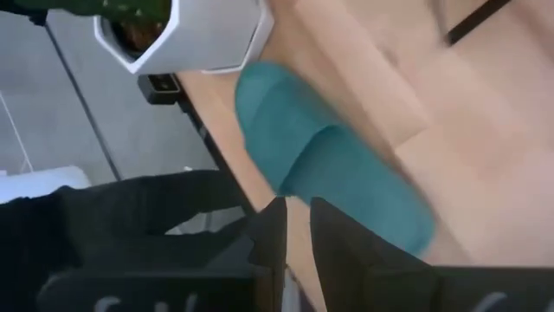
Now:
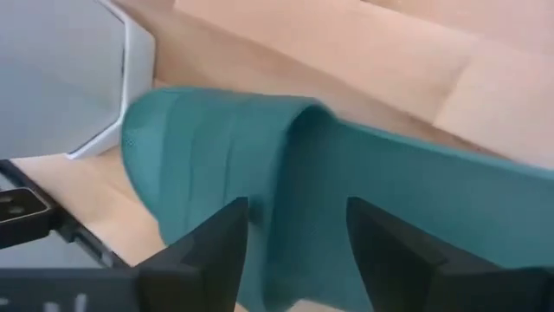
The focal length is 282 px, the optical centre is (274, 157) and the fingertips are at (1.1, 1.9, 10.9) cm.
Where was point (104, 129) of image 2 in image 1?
[230, 66]
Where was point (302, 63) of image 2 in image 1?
[347, 84]
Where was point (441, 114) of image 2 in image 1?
[399, 148]
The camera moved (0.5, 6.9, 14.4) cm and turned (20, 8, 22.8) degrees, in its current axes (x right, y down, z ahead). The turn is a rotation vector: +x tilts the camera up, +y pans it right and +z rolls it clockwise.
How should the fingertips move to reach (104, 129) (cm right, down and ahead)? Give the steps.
Same point in image 1: (230, 66)
Lens distortion: small
Corrected for the turn = (230, 66) rotated by (-20, -8, -22.8) degrees = (179, 195)
Shift in x = 179 − 104 = 75 px
Pixels from centre = 179 − 274 = -95 px
Depth = (focal length × move right − pixels from centre × move ahead) / shift = (282 × 0.5 − (-95) × 14.4) / 75 = (141 − (-1368)) / 75 = 1509 / 75 = 20.1 cm
Right of the camera ≈ -12.3 cm
Down from the camera ≈ -2.0 cm
Offset = (right, down, depth) − fingertips = (-12.3, -2.0, 20.1) − (1.1, 1.9, 10.9) = (-13.4, -3.9, 9.2) cm
Between the fingers? no
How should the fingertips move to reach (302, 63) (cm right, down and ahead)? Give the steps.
Same point in image 1: (347, 84)
Lens distortion: small
Corrected for the turn = (347, 84) rotated by (-20, -8, -22.8) degrees = (292, 169)
Shift in y = 169 − 63 = 106 px
Pixels from centre = 169 − 157 = 12 px
Depth = (focal length × move down − pixels from centre × move ahead) / shift = (282 × 6.9 − 12 × 14.4) / 106 = (1945.8 − 172.8) / 106 = 1773 / 106 = 16.7 cm
Right of the camera = (x − centre x) × depth / focal length = (302 − 274) × 16.7 / 282 = 1.7 cm
Down from the camera = (y − centre y) × depth / focal length = (63 − 157) × 16.7 / 282 = -5.6 cm
Offset = (right, down, depth) − fingertips = (1.7, -5.6, 16.7) − (1.1, 1.9, 10.9) = (0.6, -7.5, 5.8) cm
Between the fingers? no
